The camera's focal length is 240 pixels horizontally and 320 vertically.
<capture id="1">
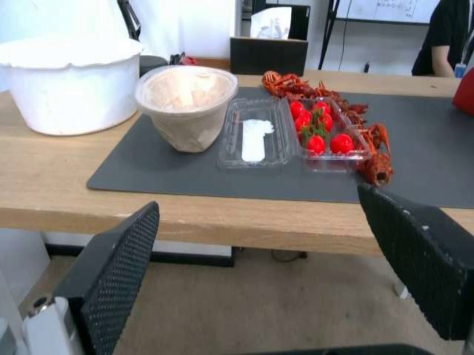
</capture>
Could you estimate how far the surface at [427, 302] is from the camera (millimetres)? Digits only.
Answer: 78
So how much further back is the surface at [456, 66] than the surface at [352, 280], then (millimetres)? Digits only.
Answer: 417
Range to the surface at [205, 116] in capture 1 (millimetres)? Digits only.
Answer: 305
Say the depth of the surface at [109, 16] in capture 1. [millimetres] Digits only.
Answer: 781
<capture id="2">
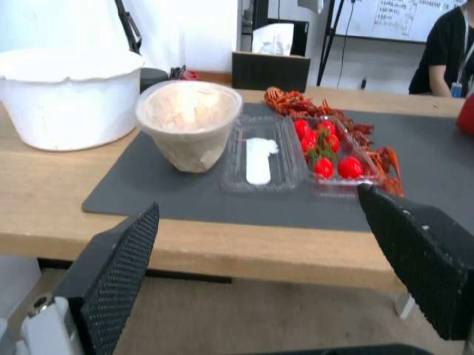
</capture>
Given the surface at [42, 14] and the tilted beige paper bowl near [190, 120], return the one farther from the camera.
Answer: surface at [42, 14]
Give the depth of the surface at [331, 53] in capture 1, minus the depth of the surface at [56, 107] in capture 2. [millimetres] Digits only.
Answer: 2419
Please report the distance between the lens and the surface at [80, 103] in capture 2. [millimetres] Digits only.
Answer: 341
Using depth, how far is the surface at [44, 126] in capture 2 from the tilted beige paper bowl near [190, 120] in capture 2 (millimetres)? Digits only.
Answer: 212
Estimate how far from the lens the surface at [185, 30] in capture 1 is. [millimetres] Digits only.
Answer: 760
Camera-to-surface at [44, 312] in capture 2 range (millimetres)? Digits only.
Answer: 61
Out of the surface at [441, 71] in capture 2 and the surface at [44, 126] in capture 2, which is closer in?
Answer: surface at [44, 126] in capture 2
